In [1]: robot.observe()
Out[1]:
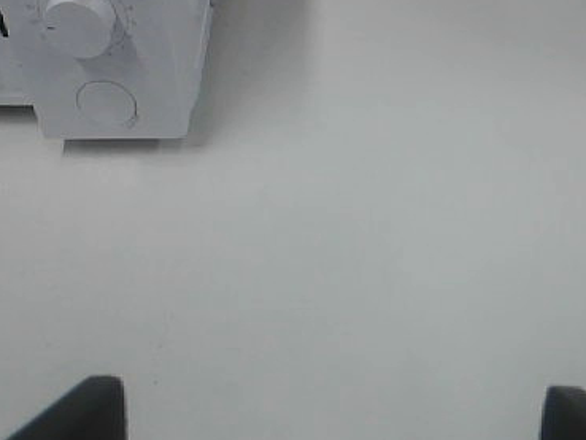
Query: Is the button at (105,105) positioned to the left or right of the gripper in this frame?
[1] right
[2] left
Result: 2
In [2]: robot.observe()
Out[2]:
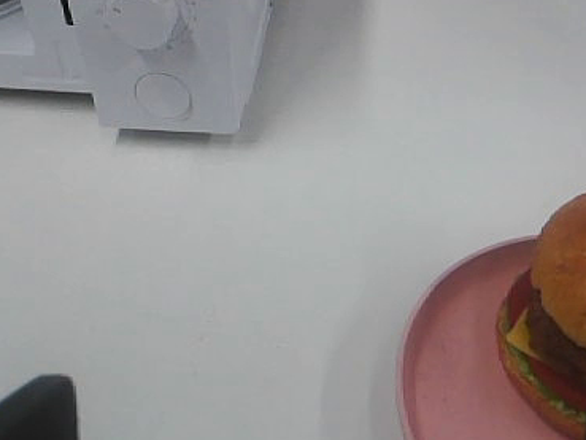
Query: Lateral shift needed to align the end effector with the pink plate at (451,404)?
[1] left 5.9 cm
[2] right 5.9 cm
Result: 2
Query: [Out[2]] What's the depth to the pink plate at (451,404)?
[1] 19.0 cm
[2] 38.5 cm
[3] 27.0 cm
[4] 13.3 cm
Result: 2
